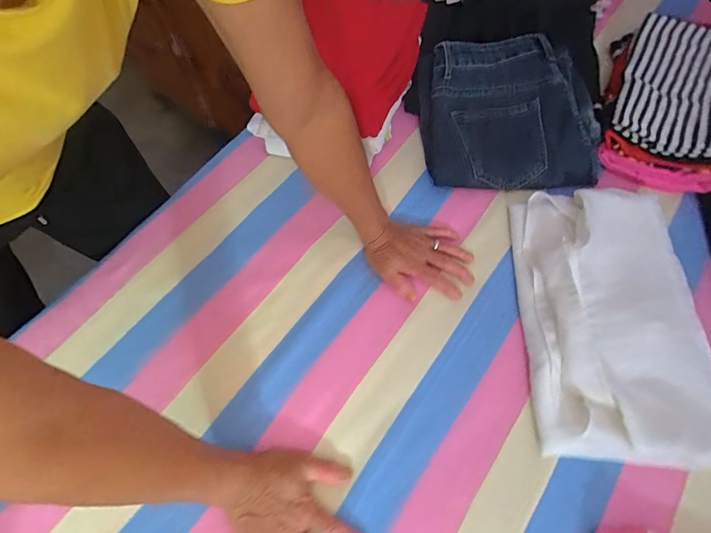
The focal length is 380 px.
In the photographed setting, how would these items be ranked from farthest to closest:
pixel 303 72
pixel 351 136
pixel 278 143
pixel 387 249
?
pixel 278 143 > pixel 387 249 > pixel 351 136 > pixel 303 72

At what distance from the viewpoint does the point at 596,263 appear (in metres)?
0.586

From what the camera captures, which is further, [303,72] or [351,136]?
[351,136]

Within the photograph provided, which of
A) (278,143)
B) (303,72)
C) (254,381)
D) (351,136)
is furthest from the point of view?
(278,143)

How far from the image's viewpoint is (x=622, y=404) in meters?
0.382

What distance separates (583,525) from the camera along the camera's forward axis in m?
0.379

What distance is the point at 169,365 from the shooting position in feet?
1.501

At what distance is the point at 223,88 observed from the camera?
2.913 feet

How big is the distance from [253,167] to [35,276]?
0.351 m

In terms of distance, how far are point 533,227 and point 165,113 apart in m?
1.124

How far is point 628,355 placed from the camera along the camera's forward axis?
415 mm

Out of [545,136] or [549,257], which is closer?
[549,257]

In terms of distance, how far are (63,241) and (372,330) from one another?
1.577 feet

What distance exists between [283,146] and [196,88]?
0.576 m

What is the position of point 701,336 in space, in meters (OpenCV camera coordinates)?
(0.387, 0.078, 0.424)

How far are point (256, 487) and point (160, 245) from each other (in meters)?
0.355

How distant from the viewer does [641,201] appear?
51.1 cm

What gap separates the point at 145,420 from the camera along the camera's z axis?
30.8 centimetres

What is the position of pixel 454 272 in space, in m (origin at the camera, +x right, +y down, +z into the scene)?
(0.132, 0.009, 0.502)

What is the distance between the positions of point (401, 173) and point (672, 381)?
0.429 m

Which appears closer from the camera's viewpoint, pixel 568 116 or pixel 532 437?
pixel 532 437

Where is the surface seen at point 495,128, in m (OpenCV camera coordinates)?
(0.207, -0.205, 0.561)

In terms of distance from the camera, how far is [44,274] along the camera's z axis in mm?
555
